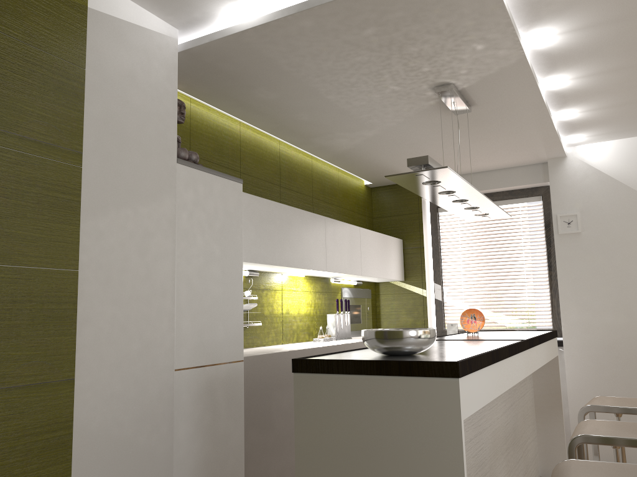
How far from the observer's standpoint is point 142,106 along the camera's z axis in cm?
253

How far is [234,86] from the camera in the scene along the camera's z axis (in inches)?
129

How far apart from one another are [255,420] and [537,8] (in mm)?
2593

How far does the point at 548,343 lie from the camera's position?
394 cm

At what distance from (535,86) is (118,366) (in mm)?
2840

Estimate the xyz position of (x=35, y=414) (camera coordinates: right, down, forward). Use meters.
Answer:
(-1.00, 0.62, 1.95)

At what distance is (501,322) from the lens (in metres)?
5.40

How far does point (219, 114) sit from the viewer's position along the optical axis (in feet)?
12.4

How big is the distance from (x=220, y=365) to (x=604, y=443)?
6.01 feet

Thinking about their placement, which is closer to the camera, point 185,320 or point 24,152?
point 24,152

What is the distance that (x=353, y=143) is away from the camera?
14.6ft

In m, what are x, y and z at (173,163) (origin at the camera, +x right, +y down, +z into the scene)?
(-0.70, -0.37, 2.68)

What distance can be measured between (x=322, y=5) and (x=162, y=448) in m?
2.10

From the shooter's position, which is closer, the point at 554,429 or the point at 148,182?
the point at 148,182

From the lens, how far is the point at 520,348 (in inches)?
114

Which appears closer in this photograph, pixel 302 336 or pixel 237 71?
pixel 237 71

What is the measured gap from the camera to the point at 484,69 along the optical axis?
10.3ft

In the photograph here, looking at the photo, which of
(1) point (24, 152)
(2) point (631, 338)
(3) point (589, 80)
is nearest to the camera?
(1) point (24, 152)

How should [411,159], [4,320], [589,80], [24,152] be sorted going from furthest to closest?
1. [589,80]
2. [411,159]
3. [24,152]
4. [4,320]

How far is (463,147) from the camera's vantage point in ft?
15.2

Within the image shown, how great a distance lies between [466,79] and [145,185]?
77.4 inches

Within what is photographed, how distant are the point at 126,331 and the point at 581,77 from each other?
3.09 meters

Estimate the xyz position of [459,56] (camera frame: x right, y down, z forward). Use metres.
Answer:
(0.76, -0.98, 2.97)
